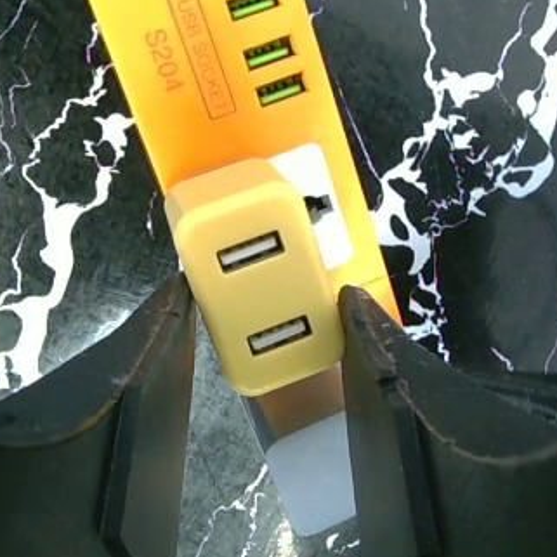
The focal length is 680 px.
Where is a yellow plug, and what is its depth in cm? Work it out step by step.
Location: (240, 224)
Endpoints: (196, 297), (318, 252)
Size in the image = sqrt((318 - 196)^2 + (297 - 252)^2) = 130 px
True size: about 2.5 cm
Depth = focal length * true size / size in the image = 680 * 2.5 / 130 = 13.1 cm
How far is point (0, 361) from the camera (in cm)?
19.4
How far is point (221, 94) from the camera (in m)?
0.163
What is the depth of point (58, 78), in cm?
18.3
